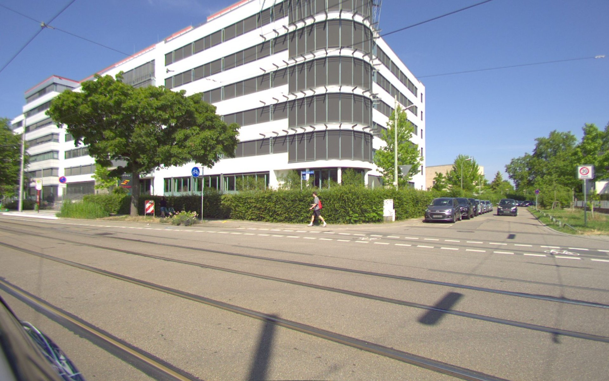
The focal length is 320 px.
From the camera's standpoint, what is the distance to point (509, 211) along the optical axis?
2858 cm

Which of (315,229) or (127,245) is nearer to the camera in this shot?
(127,245)

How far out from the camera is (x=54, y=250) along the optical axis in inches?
369

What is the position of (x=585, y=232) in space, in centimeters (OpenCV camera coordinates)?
(1227, 179, 1361)

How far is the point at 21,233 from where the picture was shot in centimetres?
1445

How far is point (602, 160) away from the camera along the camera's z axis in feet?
65.1

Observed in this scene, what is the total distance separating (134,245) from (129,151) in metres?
12.1

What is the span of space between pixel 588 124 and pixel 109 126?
33.0 metres

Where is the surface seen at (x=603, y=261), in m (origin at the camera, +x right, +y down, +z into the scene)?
(7.18, 1.66, 7.47)

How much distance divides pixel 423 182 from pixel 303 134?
115 ft

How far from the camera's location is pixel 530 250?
931cm

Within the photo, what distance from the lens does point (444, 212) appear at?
18.3 meters

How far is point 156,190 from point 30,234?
27632 millimetres

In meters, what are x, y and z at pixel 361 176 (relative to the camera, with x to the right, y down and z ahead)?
(4.47, -0.92, 23.03)

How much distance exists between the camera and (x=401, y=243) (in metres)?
10.6

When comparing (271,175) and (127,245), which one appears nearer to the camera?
(127,245)

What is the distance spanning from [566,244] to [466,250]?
3719 millimetres

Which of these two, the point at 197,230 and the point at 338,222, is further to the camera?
the point at 338,222

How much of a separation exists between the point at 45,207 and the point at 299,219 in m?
45.8

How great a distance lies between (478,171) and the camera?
75.8 meters

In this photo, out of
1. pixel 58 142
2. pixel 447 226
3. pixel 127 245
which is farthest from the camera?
pixel 58 142

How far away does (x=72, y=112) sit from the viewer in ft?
64.6

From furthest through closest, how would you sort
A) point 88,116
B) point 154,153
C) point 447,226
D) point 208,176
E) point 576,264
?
point 208,176 → point 88,116 → point 154,153 → point 447,226 → point 576,264
